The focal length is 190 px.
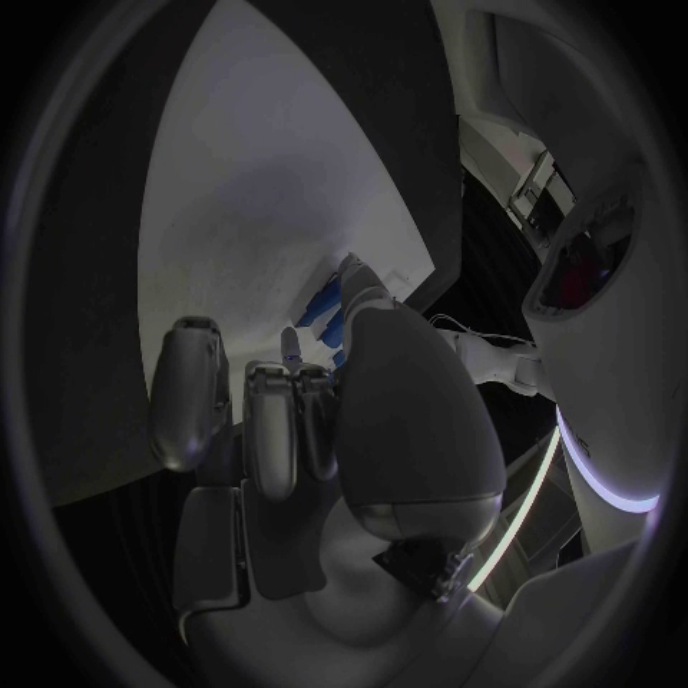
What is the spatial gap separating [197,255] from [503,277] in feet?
4.63

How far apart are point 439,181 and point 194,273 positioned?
201mm

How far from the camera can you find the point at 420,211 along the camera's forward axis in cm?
16.5

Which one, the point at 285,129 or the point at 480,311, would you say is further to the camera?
the point at 480,311

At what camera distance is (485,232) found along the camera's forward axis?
37.30 inches

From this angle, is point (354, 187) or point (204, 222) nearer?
point (204, 222)

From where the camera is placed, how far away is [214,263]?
0.300ft

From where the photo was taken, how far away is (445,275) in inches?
16.28

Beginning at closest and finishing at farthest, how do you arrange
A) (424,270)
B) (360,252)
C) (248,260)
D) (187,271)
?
1. (187,271)
2. (248,260)
3. (360,252)
4. (424,270)

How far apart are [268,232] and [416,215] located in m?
0.14

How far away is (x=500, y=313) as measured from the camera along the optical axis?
927 mm

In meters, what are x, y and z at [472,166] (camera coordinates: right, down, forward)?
(0.942, -0.993, 0.949)

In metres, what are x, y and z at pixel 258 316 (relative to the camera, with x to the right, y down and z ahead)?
(-0.065, -0.018, 0.151)

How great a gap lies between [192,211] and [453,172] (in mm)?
210

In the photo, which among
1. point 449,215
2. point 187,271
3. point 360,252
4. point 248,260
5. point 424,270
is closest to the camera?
point 187,271

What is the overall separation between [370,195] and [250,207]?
0.268 feet

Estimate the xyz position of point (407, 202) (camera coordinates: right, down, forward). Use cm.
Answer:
(6.0, -9.7, 14.5)

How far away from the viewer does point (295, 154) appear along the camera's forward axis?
7.4 cm

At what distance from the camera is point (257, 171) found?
0.07 meters

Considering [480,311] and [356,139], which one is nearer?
[356,139]

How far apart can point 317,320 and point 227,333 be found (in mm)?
93

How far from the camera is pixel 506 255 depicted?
898mm

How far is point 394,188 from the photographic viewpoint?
12.5cm
